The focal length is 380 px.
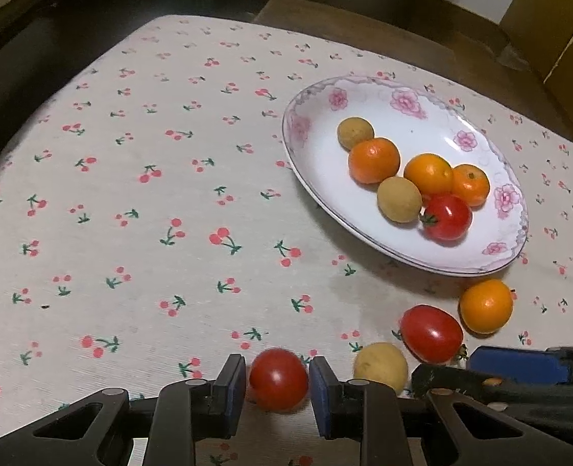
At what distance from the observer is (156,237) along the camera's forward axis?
20.9 cm

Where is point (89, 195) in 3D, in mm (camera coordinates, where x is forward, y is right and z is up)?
(214, -122, 26)

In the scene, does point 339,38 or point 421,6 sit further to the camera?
point 421,6

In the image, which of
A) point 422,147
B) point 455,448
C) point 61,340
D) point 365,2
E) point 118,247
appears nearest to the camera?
point 455,448

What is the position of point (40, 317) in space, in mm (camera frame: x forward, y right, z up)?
(166, -130, -41)

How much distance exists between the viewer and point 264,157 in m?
0.26

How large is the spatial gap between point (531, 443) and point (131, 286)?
7.40 inches

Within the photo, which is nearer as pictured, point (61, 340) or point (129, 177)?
point (61, 340)

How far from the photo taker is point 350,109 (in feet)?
0.96

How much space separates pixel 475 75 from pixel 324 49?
0.96 metres

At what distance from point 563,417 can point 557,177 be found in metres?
0.36

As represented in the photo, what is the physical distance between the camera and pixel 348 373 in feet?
0.61

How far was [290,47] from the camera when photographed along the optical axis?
1.196ft

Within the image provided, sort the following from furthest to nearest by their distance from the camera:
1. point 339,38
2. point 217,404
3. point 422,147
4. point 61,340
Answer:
point 339,38, point 422,147, point 61,340, point 217,404

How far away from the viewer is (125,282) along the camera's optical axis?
0.19 metres

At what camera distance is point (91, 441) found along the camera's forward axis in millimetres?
62

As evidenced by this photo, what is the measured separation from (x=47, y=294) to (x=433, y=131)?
30.7 centimetres

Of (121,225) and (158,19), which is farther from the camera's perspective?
(158,19)

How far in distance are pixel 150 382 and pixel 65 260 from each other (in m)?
0.09

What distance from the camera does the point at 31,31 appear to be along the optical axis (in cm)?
25.0

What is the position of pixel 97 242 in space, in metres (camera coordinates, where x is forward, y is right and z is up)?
(0.198, -0.107, -0.004)

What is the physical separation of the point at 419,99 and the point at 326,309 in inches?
8.08

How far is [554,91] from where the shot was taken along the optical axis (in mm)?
883
